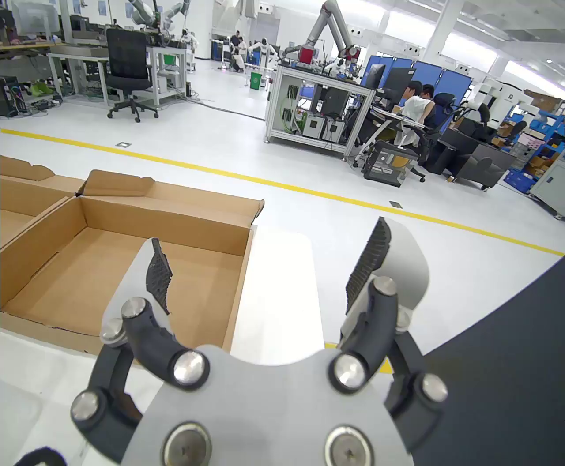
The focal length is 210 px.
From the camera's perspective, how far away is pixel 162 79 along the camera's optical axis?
10.244 feet

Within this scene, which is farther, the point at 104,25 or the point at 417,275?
the point at 104,25

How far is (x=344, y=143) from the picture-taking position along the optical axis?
3128 millimetres

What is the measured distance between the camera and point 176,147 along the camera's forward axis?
2357 millimetres

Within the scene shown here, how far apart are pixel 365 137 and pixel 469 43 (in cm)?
487.5

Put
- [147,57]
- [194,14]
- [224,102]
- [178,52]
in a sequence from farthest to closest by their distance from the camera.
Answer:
1. [194,14]
2. [224,102]
3. [178,52]
4. [147,57]

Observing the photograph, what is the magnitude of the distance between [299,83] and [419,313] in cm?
273.1

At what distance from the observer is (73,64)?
298.5 centimetres

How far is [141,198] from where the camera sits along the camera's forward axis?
41.4 centimetres

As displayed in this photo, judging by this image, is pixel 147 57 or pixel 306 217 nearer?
pixel 306 217

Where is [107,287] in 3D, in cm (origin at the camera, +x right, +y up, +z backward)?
(-24.6, -9.4, -31.2)

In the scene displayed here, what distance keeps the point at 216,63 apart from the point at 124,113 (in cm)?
418.6

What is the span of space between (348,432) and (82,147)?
282.4 centimetres

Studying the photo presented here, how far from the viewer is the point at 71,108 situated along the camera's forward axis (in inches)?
107.23

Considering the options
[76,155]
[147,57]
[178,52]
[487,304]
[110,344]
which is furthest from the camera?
[178,52]

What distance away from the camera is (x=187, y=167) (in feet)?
6.82

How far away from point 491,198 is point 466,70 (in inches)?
132.85

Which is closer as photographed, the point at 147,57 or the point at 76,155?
the point at 76,155

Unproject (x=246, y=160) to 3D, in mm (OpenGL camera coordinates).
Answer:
(-311, 723, -2412)

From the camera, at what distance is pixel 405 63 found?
261.8cm

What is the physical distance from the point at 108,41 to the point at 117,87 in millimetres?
556

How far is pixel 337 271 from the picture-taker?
142.4 cm

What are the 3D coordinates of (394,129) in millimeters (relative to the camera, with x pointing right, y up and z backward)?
(1638, 1276, -2769)
